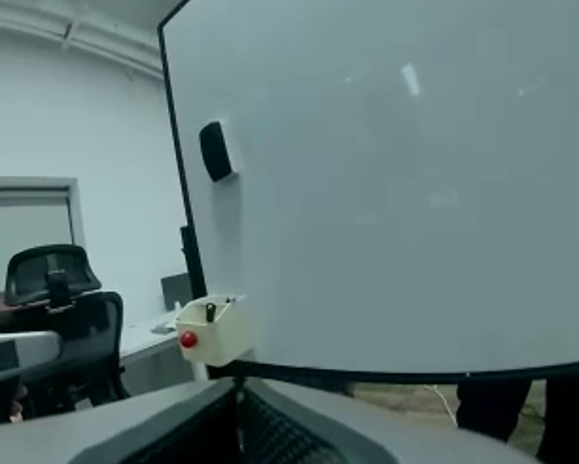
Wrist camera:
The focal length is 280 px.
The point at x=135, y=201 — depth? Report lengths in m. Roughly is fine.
around 2.00 metres
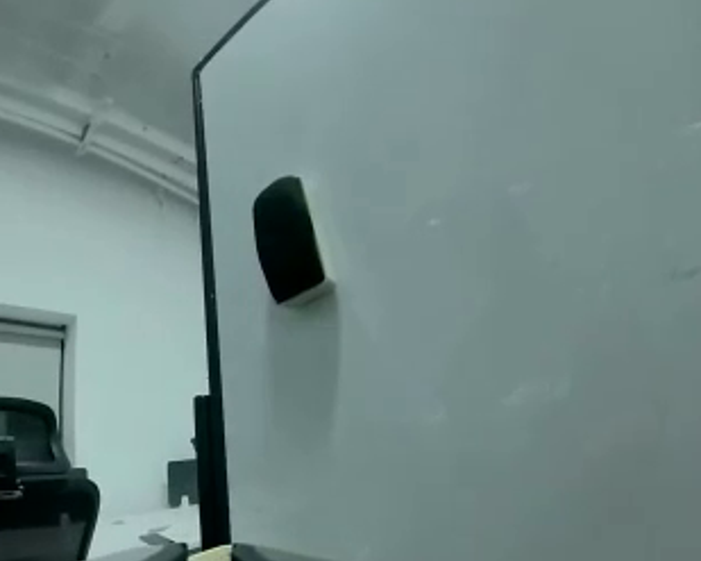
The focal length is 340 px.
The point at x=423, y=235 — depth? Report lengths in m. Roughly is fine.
around 0.27 metres
